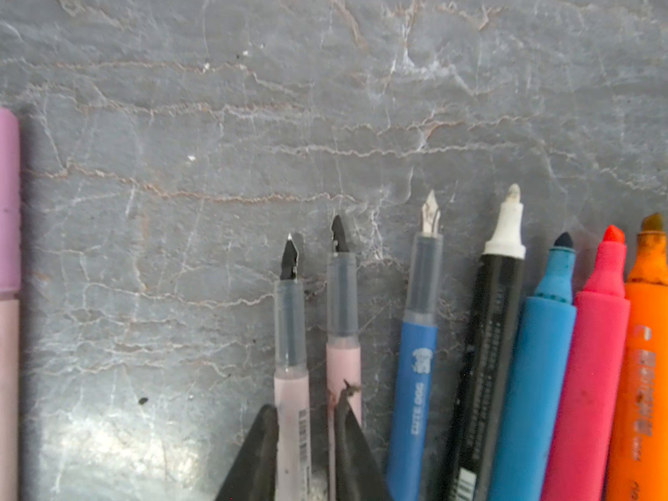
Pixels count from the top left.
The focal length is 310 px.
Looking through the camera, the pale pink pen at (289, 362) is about 10.6 cm away.
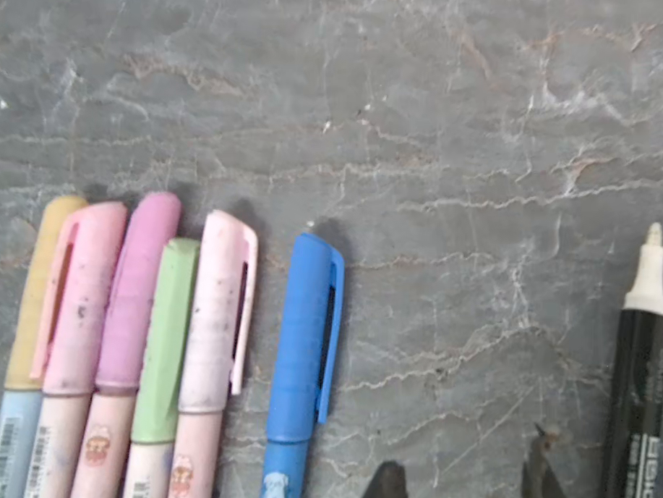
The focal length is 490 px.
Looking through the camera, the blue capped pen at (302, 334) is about 15.9 cm away.
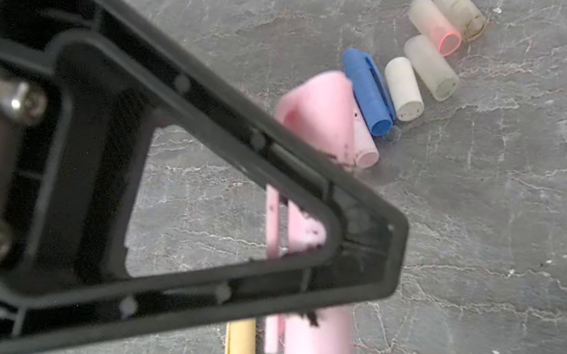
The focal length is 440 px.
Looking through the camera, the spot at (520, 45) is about 23.8 cm away.
